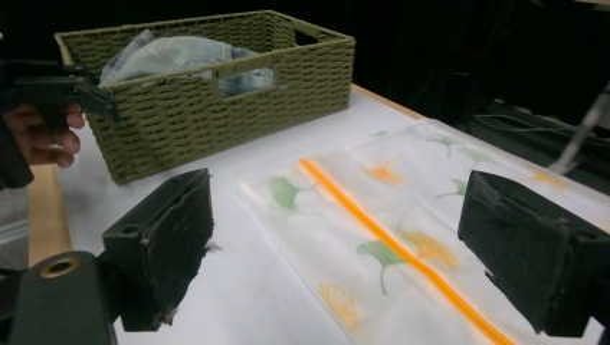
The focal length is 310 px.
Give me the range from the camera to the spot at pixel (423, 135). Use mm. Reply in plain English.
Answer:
The distance from the camera to the spot at pixel (423, 135) is 479 mm.
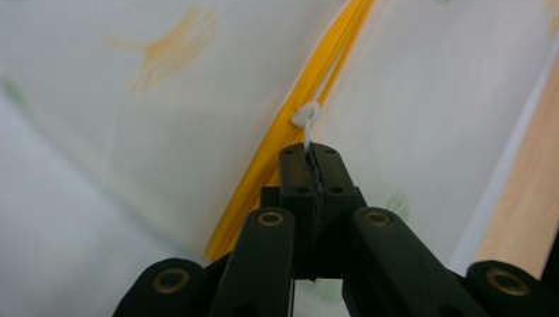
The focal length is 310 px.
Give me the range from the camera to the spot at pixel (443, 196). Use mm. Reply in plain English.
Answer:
The distance from the camera to the spot at pixel (443, 196) is 156 mm.
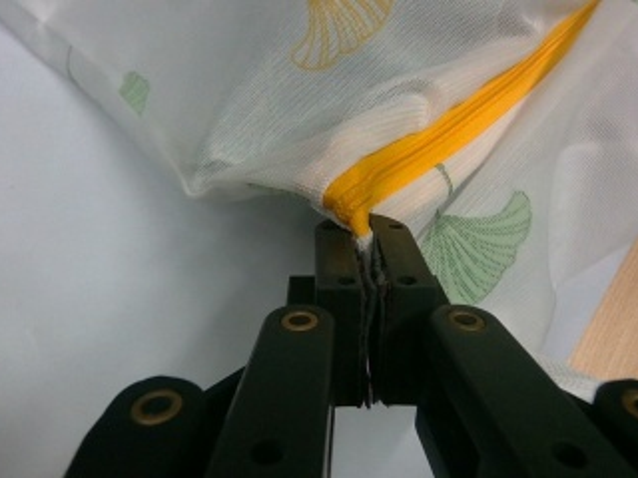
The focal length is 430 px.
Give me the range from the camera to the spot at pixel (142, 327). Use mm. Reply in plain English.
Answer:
The distance from the camera to the spot at pixel (142, 327) is 173 mm.
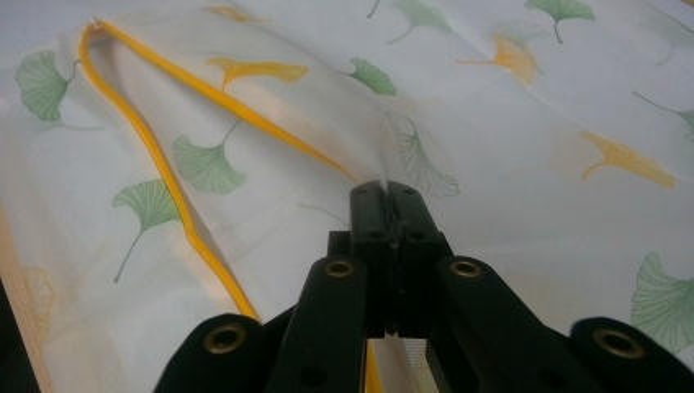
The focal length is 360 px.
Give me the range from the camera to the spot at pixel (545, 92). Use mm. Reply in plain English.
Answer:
The distance from the camera to the spot at pixel (545, 92) is 255 mm.
